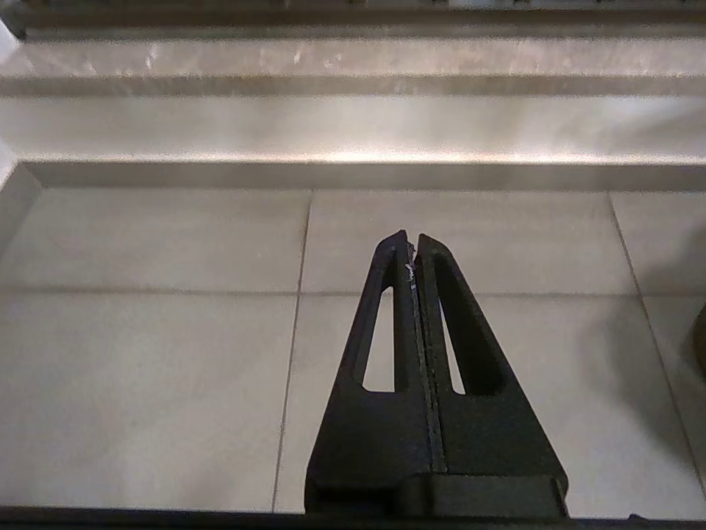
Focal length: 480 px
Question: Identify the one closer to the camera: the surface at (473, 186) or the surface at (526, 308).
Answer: I'd say the surface at (526, 308).

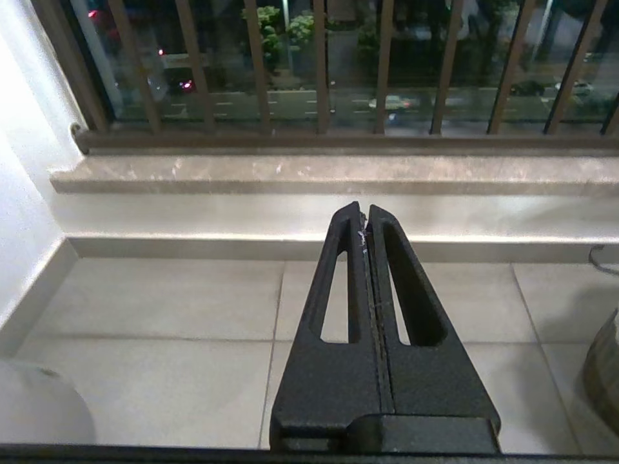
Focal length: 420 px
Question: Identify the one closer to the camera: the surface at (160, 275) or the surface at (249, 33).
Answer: I'd say the surface at (249, 33).

